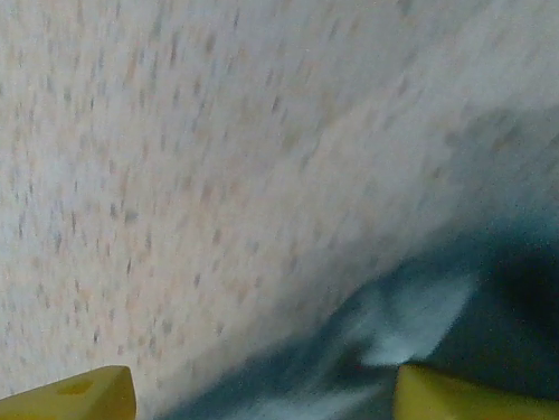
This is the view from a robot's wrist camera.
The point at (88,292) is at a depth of 14.5 centimetres.
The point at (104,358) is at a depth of 14.5 centimetres.
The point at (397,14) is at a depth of 9.4 centimetres.
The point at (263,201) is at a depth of 11.2 centimetres.
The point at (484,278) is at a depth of 9.2 centimetres.
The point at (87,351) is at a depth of 14.8 centimetres.
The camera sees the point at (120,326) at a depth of 14.0 centimetres.
